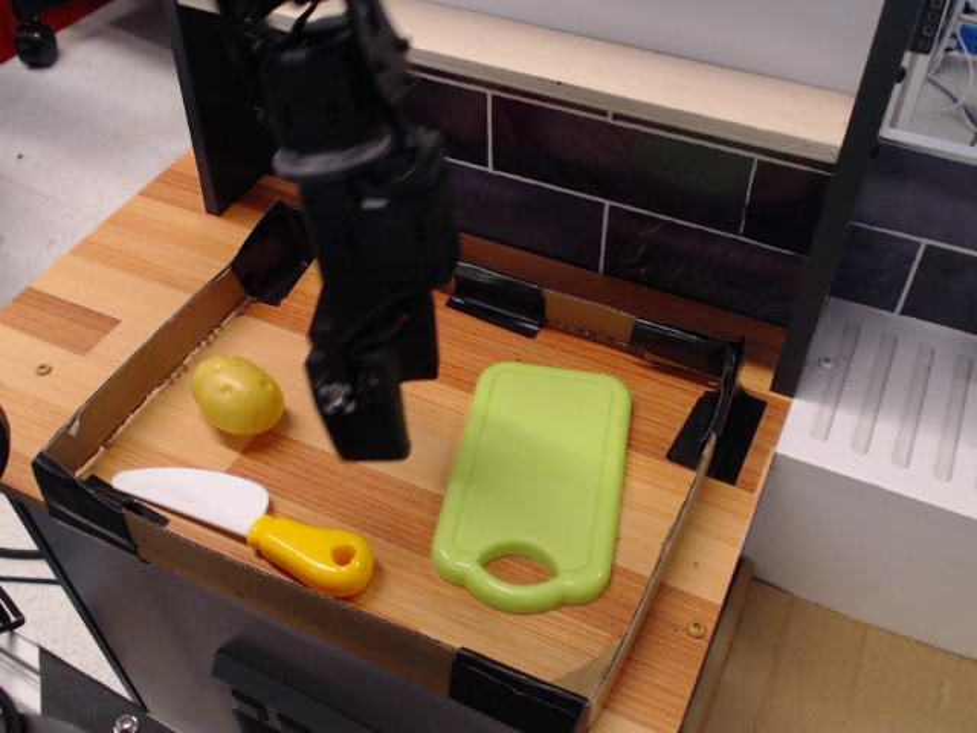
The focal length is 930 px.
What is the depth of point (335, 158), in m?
0.298
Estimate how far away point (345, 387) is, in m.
0.303
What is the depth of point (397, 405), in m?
0.320
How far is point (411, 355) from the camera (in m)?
0.386
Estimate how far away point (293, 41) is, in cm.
29.5
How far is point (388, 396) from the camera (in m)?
0.315
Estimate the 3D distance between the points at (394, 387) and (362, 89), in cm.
9.8
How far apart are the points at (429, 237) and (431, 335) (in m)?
0.079
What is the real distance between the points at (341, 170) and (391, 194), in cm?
1.8
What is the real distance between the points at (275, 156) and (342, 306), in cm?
5.4
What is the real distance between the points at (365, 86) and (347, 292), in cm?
6.8
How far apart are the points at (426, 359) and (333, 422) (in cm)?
7.1
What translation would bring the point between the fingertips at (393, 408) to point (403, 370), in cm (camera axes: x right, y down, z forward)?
0.2, -1.5, 2.2
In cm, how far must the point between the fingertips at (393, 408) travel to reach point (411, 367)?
2.7
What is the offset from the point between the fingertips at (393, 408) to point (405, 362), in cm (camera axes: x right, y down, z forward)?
0.3, -1.8, 2.0
